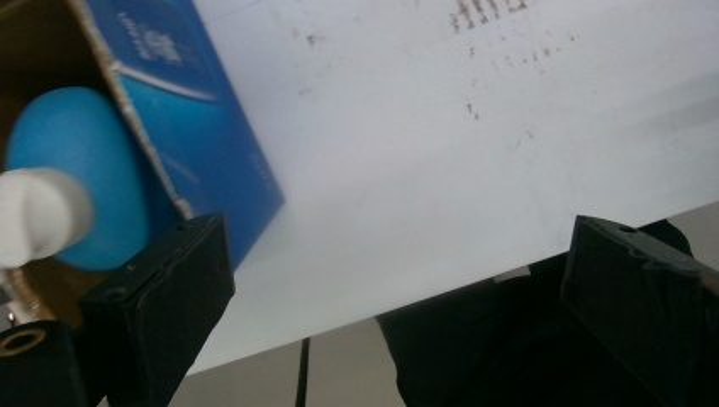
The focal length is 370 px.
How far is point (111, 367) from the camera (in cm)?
6.1
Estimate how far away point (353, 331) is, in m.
1.082
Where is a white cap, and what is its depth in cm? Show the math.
Position in the image: (72, 192)
Endpoints: (46, 168), (46, 256)
Span in the image = 256 - 168 = 88 px
True span ≈ 3.4 cm
Depth = focal length × true span / span in the image = 370 × 3.4 / 88 = 14.3 cm
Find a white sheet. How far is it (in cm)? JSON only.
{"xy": [441, 153], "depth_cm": 32.7}
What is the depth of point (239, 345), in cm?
37.6
